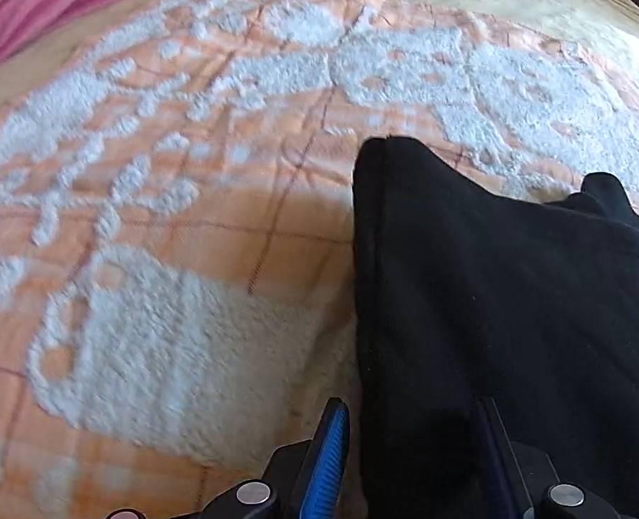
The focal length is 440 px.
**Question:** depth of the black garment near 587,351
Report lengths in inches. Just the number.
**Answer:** 5.2

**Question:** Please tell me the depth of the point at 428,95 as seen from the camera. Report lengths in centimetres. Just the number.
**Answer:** 28.1

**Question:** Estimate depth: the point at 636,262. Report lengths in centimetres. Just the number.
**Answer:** 16.3

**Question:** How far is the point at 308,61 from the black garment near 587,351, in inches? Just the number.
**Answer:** 10.3

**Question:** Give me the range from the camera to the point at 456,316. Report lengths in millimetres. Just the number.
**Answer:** 128

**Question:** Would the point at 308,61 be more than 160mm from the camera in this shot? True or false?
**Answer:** True

